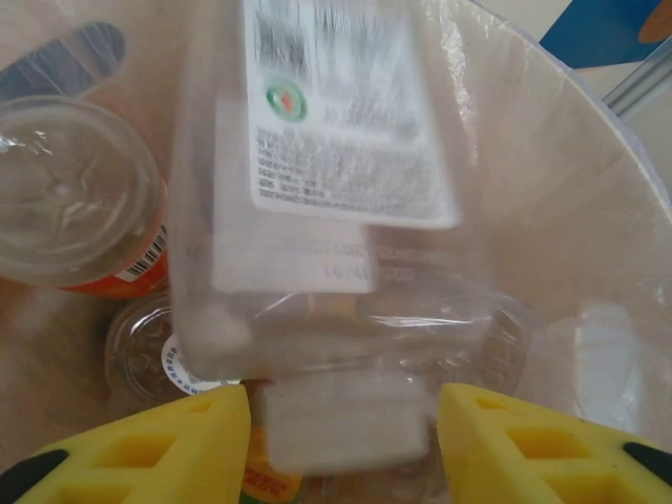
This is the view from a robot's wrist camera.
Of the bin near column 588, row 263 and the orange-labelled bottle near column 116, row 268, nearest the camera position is the orange-labelled bottle.
